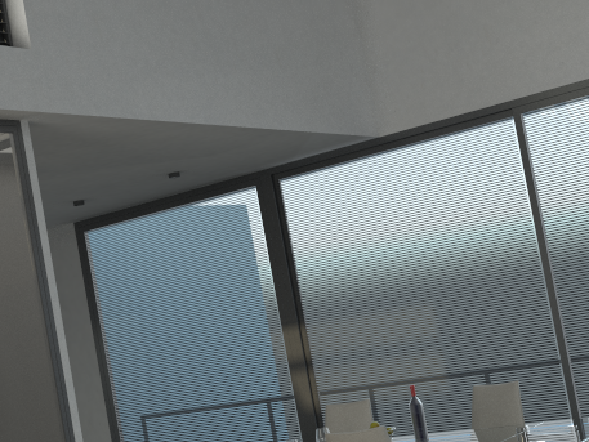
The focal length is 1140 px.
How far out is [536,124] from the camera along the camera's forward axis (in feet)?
24.6

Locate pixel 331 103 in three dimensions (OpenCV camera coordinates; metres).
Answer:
(0.24, -0.77, 7.63)

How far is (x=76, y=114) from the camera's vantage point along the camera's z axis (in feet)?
18.0

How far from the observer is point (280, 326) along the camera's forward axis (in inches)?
339

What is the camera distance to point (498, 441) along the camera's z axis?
19.5 feet

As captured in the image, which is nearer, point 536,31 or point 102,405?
point 536,31

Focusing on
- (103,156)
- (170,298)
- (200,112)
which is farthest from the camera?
(170,298)

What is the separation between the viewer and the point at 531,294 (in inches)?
298

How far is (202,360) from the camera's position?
29.5ft

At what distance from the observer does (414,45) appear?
7.95 meters

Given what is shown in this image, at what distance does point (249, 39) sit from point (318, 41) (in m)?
0.84

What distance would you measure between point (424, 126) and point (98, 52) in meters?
2.89

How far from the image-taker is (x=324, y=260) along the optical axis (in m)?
8.40

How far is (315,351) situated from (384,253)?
0.92 metres

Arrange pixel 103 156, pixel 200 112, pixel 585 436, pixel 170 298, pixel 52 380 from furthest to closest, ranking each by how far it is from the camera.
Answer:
pixel 170 298, pixel 103 156, pixel 200 112, pixel 585 436, pixel 52 380

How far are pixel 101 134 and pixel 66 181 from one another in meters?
1.41

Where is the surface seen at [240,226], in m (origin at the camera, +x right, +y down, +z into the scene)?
(-0.42, 0.04, 8.75)

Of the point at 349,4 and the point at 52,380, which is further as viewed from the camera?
the point at 349,4

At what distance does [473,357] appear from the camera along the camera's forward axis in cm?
779

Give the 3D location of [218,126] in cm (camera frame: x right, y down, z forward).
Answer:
(-44, -53, 653)

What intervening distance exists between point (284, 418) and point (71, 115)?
3.82 meters

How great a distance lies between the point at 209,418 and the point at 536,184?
3221 mm

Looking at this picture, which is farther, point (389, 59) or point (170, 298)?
point (170, 298)
